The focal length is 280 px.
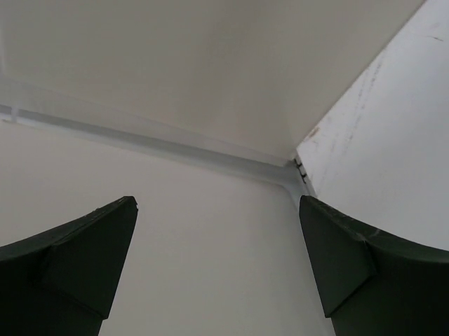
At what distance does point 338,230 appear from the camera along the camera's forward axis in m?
0.098

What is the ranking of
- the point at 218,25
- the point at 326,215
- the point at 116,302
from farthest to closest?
1. the point at 218,25
2. the point at 116,302
3. the point at 326,215

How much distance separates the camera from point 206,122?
0.522 metres

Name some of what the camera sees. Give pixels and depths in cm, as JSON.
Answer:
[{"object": "wall", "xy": [176, 63], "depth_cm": 42.0}]

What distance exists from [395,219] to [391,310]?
0.374 metres

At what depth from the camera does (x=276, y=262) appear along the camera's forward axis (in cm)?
50.9

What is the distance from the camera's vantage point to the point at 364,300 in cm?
8.0

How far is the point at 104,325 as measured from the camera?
31.8cm

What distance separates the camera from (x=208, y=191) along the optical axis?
54.8 centimetres

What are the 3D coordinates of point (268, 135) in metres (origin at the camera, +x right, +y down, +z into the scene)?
(0.086, -0.076, 0.572)

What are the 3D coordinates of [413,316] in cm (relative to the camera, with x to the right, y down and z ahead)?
(4.2, 3.3, 6.2)

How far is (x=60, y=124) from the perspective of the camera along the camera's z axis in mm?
489

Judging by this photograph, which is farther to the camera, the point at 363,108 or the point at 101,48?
the point at 363,108

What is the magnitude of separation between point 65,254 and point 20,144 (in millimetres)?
438

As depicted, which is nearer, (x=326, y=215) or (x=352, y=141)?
(x=326, y=215)

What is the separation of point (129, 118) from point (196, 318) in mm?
348

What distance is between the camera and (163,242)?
1.397 feet

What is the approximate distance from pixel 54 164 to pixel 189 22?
29.6 cm
